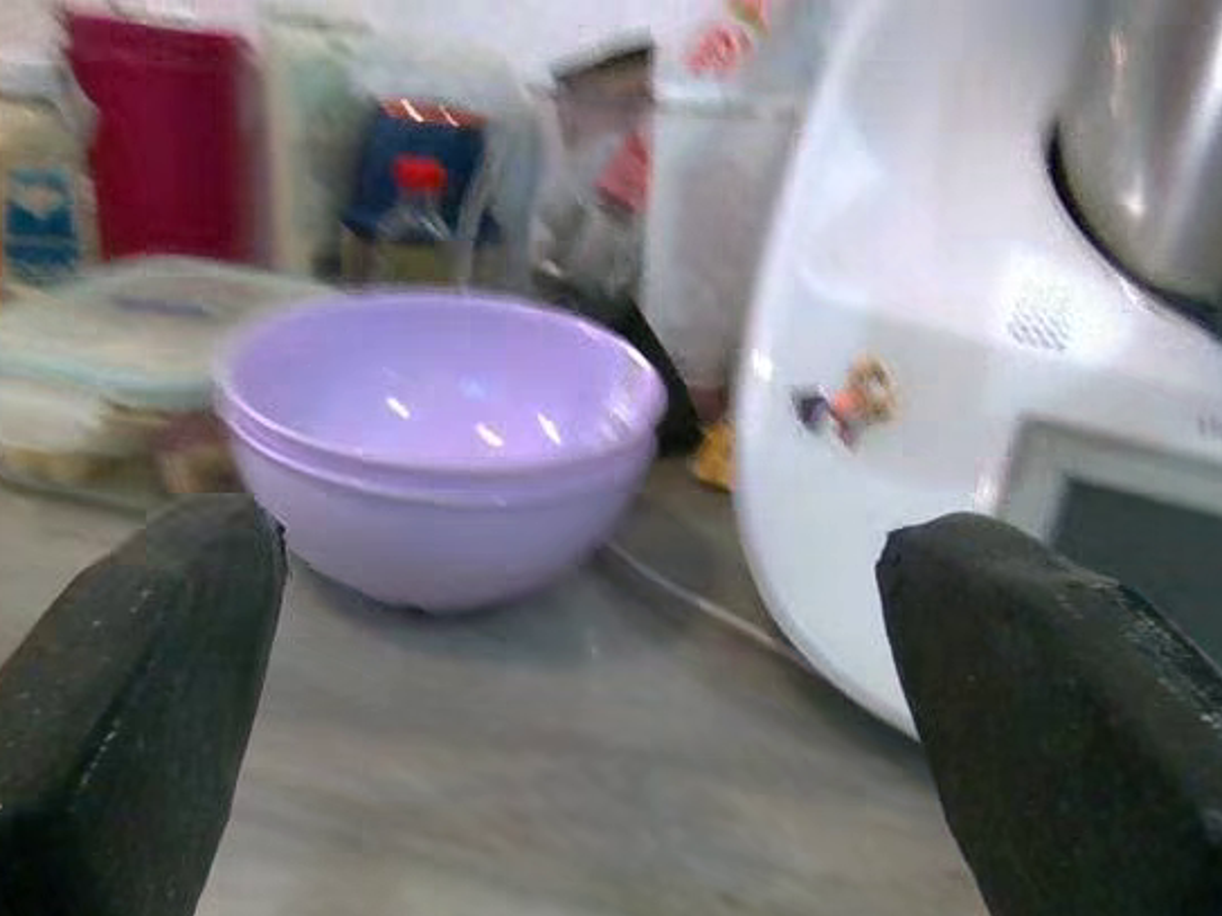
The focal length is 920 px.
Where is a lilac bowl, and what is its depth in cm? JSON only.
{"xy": [442, 442], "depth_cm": 33.2}
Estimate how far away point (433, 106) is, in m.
0.485
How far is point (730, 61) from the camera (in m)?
0.433
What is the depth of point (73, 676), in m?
0.063
